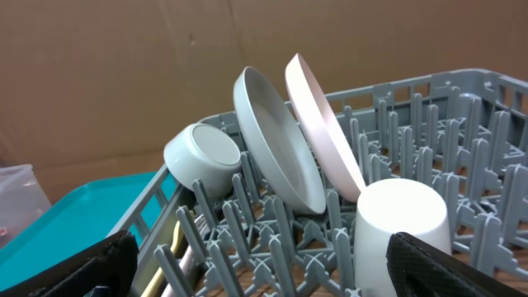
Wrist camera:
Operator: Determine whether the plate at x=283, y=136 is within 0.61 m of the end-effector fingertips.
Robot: Yes
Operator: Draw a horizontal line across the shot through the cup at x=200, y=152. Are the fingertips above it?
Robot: No.
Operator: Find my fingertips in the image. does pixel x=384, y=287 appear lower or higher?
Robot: Pixel x=384, y=287 is lower in the image.
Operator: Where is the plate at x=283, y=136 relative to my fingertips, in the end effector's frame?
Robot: It's 0.028 m to the right, 0.068 m down and 0.269 m forward in the gripper's frame.
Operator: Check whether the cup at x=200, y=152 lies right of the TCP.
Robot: No
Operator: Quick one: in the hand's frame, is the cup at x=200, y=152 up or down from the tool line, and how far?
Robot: For the arm to point straight at the cup at x=200, y=152, its up/down shift in gripper coordinates is 0.080 m down.
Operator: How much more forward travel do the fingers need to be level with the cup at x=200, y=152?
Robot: 0.245 m more.
